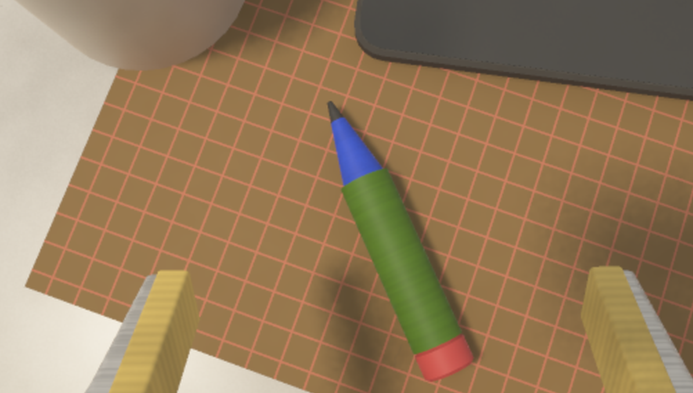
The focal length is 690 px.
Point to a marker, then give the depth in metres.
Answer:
(399,256), 0.207 metres

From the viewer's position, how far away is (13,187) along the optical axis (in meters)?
0.236

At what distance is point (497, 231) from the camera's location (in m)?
0.223

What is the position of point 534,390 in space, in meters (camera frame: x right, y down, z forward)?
(0.059, 0.061, 0.216)

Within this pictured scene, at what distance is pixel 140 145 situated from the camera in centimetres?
23.3

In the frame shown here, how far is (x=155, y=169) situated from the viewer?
0.231m

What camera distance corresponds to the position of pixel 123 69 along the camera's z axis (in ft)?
0.777

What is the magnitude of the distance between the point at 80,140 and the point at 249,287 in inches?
3.01

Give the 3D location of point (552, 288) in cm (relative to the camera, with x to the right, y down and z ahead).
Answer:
(6.6, 2.9, 22.0)

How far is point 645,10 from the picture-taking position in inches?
8.74

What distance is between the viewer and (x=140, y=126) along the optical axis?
0.234 m

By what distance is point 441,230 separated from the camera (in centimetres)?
22.4
